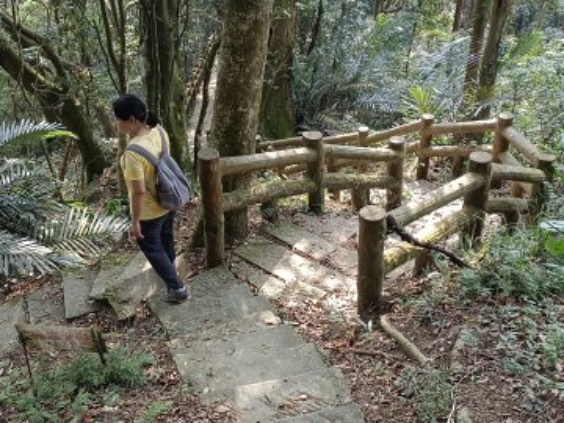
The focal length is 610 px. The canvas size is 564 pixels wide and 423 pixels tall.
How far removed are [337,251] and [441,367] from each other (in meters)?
2.46

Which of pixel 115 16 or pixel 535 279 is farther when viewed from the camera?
pixel 115 16

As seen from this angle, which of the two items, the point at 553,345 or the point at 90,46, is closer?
the point at 553,345

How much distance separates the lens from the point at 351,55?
1246cm

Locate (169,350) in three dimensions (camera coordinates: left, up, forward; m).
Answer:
(0.76, -0.94, 4.07)

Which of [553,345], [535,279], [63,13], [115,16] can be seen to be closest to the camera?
[553,345]

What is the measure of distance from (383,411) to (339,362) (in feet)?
2.01

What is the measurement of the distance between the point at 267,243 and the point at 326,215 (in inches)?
53.9

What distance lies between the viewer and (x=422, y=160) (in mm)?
8920

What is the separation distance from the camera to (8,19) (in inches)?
318

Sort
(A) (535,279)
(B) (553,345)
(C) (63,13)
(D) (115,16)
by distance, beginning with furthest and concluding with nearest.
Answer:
(C) (63,13) > (D) (115,16) > (A) (535,279) > (B) (553,345)

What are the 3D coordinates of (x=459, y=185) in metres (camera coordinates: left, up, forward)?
(-1.41, 0.21, 4.92)

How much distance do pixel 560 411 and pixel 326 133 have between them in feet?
28.2

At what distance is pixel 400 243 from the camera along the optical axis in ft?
15.2

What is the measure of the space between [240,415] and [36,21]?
9.32 meters

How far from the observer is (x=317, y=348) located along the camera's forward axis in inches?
159

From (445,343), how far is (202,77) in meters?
7.02

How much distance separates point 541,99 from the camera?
28.0 ft

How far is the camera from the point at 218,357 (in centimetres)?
393

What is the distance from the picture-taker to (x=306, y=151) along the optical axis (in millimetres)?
5835

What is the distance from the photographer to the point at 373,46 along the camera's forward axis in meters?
12.6

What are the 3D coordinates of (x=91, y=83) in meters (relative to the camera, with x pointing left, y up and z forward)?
(2.87, 1.93, 9.00)

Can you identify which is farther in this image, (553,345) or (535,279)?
(535,279)
